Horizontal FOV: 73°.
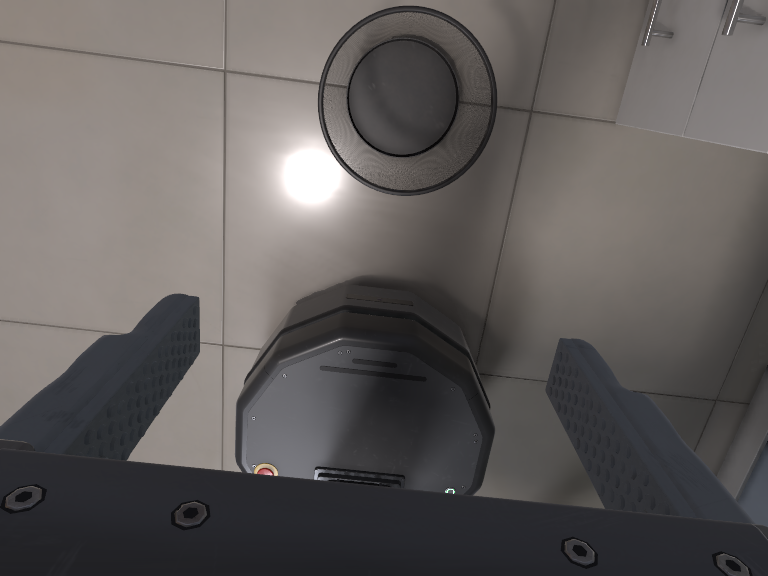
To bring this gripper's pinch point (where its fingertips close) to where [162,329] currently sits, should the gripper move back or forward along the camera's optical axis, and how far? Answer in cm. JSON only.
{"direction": "back", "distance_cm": 2.8}

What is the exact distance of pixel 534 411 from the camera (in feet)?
4.218

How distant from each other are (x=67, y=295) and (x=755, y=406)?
164.4cm

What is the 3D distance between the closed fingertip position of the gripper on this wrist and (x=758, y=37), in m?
0.726

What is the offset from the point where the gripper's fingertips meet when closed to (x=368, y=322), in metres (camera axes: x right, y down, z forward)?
(-0.027, 0.046, 0.799)

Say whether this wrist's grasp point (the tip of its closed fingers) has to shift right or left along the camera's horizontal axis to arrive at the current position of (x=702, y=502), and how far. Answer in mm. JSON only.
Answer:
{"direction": "right", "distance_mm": 62}

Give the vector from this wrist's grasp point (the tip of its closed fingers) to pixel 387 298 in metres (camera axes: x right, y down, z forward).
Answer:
(0.009, 0.004, 0.912)

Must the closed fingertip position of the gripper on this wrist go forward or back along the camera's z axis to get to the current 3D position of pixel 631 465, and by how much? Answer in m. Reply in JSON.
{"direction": "back", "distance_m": 0.051}

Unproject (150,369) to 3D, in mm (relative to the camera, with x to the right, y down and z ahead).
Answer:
(-56, 19, 124)

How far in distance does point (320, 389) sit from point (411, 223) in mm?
400

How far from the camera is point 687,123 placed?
756mm

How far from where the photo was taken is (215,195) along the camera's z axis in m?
1.090

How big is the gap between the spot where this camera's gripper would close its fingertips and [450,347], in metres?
0.859

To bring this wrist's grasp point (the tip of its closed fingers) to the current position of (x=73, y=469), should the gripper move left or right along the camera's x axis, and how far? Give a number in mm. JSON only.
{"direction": "left", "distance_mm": 40}

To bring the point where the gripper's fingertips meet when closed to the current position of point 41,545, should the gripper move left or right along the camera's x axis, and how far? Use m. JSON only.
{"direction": "left", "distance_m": 0.037}

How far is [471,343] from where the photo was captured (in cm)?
121.7

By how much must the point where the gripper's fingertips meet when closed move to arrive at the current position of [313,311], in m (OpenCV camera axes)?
(-0.143, 0.030, 0.898)

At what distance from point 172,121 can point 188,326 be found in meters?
1.019

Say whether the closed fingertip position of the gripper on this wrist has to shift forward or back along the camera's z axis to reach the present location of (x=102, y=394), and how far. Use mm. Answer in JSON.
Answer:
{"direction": "back", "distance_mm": 56}

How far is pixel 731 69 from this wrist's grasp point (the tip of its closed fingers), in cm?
74.3
